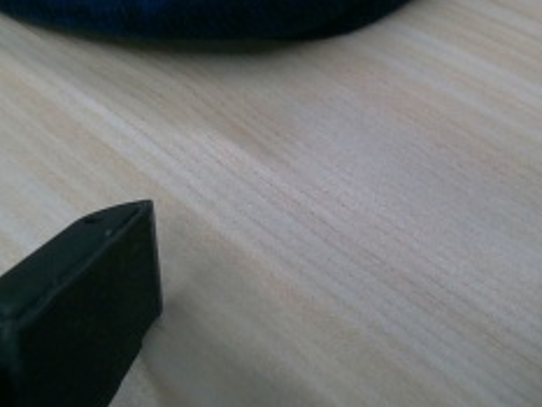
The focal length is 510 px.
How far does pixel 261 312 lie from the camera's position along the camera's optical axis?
10.7cm

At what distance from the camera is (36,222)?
0.403ft

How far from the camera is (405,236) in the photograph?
0.109 m

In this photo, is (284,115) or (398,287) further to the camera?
(284,115)

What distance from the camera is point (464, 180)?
11.2cm

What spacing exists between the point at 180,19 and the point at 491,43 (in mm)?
81

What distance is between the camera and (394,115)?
0.398 ft

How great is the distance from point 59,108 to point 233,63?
0.149ft

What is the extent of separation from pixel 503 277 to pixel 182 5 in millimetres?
101

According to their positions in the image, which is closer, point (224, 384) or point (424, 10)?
point (224, 384)

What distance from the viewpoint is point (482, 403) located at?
94mm

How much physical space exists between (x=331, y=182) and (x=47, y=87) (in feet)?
0.259

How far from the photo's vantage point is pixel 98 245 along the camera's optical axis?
0.073m

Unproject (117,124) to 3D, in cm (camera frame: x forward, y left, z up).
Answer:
(13.2, 3.7, 2.0)

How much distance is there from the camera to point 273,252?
0.113 meters

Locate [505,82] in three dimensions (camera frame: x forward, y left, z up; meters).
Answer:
(0.120, -0.060, 0.031)

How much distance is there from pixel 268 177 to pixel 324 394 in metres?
0.049

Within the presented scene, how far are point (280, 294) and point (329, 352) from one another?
16 millimetres

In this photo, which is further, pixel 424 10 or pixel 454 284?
pixel 424 10

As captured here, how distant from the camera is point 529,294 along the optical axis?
101 mm

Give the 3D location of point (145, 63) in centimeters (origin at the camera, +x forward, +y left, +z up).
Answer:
(13.8, 3.3, 3.7)
